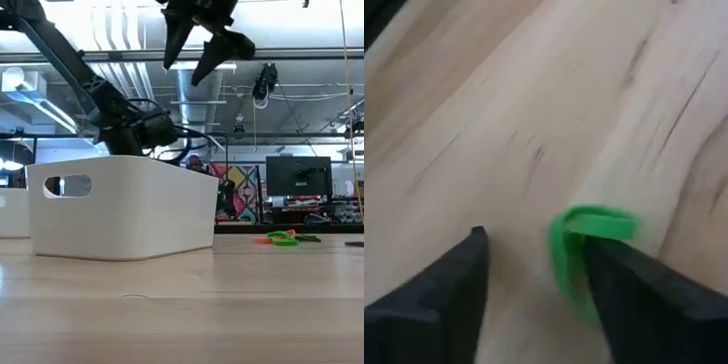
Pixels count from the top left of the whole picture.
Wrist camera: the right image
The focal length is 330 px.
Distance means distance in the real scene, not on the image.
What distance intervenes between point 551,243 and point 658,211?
0.126 ft

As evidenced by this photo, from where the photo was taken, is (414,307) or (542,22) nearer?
(414,307)

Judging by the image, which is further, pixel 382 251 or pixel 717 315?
pixel 382 251

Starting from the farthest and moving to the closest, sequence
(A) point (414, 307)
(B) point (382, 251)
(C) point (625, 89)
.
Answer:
(C) point (625, 89), (B) point (382, 251), (A) point (414, 307)

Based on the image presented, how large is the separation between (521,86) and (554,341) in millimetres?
89

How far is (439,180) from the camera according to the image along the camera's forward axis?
0.367 ft

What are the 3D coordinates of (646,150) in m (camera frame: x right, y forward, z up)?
(0.035, 0.121, 0.011)

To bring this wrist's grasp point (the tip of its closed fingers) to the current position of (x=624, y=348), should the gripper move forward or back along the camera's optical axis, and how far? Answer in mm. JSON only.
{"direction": "back", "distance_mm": 29}

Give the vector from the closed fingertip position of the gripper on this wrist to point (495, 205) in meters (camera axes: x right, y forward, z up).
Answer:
(-0.015, 0.002, 0.012)

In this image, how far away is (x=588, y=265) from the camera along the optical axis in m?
0.10

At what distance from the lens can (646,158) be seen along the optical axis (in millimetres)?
121

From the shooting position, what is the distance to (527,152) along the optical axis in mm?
117

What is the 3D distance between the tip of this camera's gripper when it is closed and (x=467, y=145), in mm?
42

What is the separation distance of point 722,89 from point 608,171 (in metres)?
0.05

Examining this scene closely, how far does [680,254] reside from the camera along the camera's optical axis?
11.5 cm

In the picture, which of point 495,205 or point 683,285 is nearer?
point 683,285

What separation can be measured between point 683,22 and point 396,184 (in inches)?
4.91

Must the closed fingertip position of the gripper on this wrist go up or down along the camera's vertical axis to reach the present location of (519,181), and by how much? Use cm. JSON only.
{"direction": "up", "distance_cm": 2.0}

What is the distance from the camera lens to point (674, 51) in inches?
5.14

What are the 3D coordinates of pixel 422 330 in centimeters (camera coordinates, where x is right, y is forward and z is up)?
(-1.8, 4.6, -2.2)

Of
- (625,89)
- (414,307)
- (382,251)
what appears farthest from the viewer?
(625,89)

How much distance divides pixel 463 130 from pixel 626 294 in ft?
0.25

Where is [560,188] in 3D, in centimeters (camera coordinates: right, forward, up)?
(0.5, 11.5, -0.2)

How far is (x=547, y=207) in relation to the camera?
4.47 inches

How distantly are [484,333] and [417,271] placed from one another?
30 millimetres

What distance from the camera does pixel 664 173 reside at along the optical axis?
4.73 inches

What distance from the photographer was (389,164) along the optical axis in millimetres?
111
